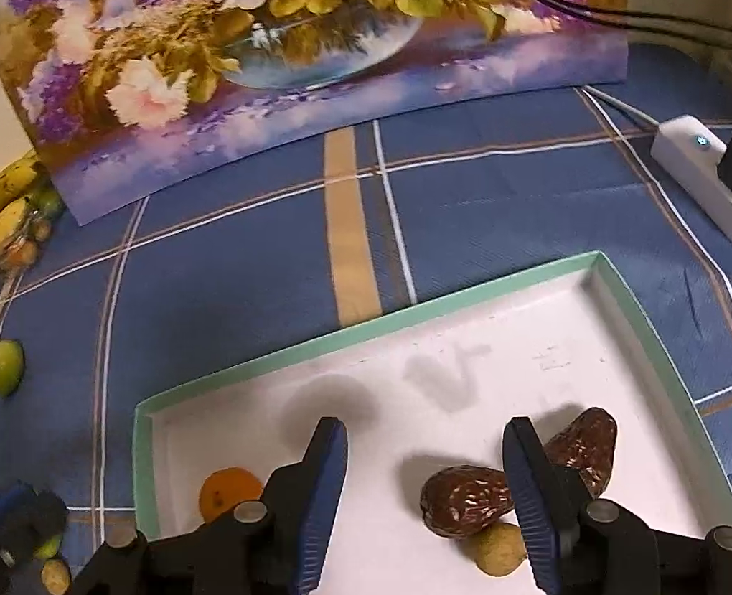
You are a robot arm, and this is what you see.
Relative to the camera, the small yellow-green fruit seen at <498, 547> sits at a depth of 159 mm.
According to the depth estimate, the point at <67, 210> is 438 mm from the camera.
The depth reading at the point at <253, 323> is 275 mm.
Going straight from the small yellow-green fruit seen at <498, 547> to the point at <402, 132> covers 308 mm.
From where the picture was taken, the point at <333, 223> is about 301 mm away.
